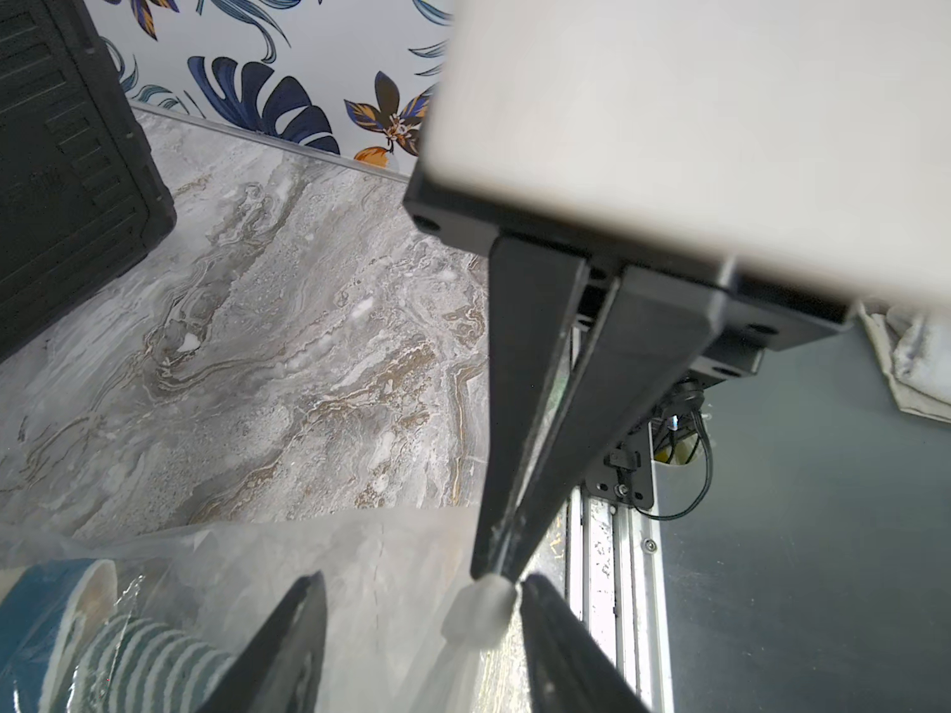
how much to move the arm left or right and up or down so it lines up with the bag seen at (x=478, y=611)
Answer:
right by 1.2 centimetres, down by 0.6 centimetres
